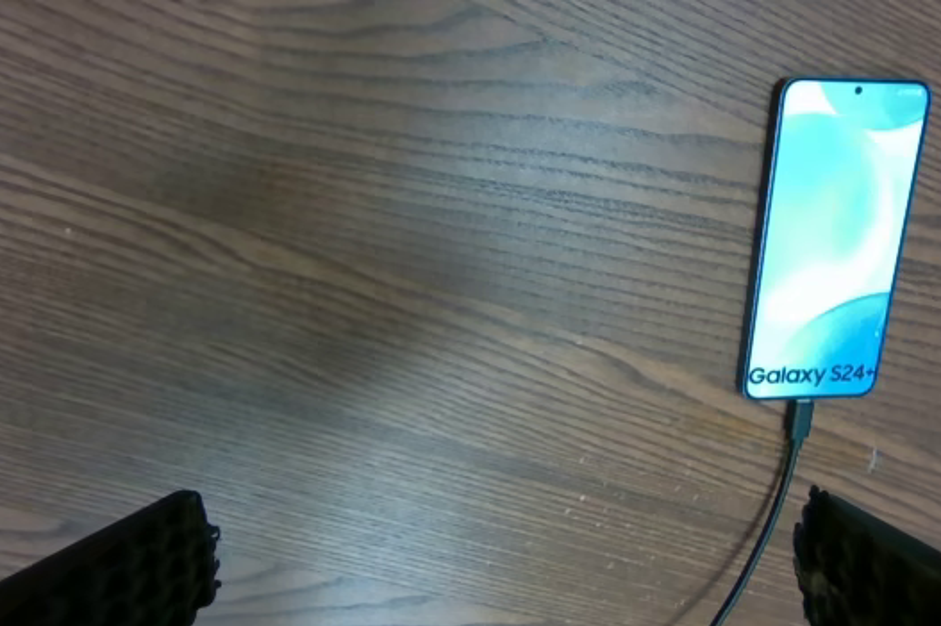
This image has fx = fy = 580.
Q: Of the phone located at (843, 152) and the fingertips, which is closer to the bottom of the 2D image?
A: the fingertips
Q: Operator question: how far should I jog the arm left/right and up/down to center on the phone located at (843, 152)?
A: 16.7 centimeters right, 2.5 centimeters up
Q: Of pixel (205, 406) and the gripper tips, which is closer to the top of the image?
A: pixel (205, 406)
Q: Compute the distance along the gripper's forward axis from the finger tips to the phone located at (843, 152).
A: 21.0 centimeters
